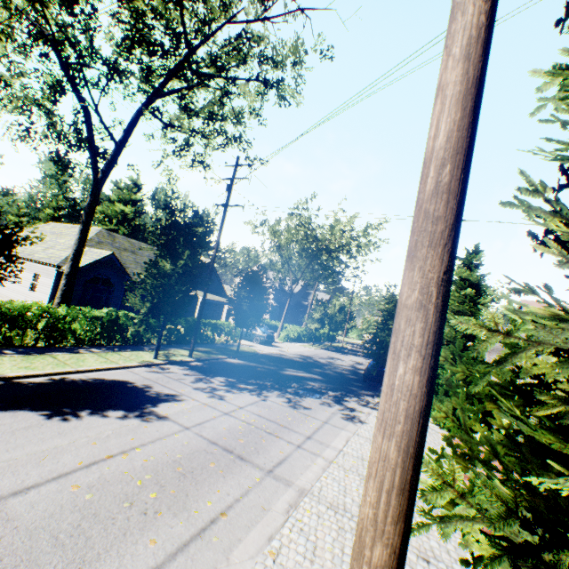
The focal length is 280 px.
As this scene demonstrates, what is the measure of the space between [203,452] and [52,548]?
131 inches

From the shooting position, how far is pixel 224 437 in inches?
307

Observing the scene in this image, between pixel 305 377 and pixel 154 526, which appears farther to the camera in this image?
pixel 305 377

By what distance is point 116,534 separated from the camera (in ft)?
13.8

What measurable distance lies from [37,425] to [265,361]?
1430 cm

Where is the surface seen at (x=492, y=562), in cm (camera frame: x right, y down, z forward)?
(132, 177, 181)

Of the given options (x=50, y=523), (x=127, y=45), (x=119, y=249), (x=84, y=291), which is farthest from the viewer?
(x=119, y=249)

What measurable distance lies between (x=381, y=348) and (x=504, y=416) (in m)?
14.1

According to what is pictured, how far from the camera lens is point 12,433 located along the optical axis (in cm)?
605

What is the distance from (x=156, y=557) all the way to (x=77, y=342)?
39.2ft

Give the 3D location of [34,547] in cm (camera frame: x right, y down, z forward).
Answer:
(-334, 350, 379)

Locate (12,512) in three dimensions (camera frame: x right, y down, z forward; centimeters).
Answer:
(-404, 339, 423)

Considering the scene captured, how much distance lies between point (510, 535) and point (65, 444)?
25.1 feet

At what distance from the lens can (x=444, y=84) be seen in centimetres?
140

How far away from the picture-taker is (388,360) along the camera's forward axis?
4.34 ft

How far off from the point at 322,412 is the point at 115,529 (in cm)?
864

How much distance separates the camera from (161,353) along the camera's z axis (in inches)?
604

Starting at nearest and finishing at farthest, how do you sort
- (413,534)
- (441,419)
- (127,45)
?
(413,534), (441,419), (127,45)

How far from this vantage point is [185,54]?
14820 millimetres

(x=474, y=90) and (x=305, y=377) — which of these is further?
(x=305, y=377)

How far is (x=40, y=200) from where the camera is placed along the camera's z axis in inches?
2635

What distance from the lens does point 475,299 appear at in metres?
29.2
